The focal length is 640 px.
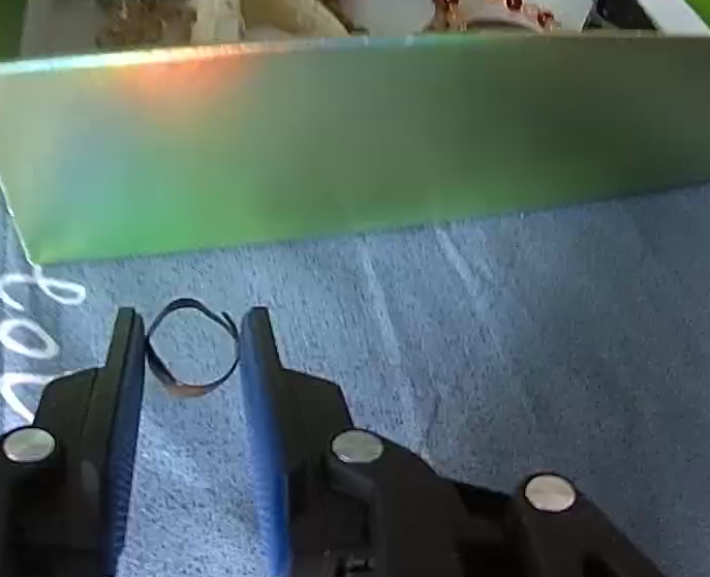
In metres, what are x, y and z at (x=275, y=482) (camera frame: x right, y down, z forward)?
(-0.009, 0.026, 0.083)

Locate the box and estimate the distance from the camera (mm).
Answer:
[380, 150], 156 mm

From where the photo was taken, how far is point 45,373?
0.148 m

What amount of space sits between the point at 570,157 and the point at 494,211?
0.030 m

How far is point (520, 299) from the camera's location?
19.1cm

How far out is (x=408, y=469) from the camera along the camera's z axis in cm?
8.2

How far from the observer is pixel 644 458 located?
17.1 cm

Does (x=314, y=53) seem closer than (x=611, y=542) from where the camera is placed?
No

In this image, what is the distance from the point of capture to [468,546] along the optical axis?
78mm

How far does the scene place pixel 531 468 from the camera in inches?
6.45

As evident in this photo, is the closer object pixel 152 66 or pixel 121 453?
pixel 121 453

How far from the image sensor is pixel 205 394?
15.7 centimetres

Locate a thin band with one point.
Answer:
(191, 359)

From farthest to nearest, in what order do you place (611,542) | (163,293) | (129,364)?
(163,293) > (129,364) > (611,542)

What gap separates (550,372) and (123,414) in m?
0.128

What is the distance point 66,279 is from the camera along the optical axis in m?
0.163

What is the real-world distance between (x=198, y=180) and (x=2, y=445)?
3.49 inches

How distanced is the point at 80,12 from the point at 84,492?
0.687 feet

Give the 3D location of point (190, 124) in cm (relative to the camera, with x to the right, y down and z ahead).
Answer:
(-3.5, -3.5, 13.0)
